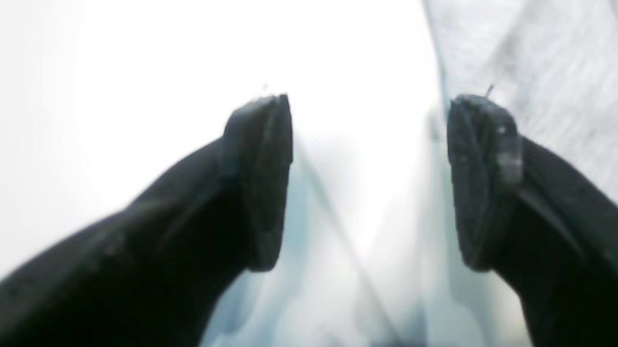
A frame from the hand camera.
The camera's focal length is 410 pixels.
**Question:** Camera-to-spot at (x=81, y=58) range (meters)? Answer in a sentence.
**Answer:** I'd estimate 0.122m.

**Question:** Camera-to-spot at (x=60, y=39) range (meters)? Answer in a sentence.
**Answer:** I'd say 0.122m.

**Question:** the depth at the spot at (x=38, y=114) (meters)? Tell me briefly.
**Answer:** Estimated at 0.124m.

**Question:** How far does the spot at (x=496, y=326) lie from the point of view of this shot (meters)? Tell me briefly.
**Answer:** 0.134m, roughly.

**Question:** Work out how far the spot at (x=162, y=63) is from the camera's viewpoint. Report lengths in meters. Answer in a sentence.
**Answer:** That's 0.123m.

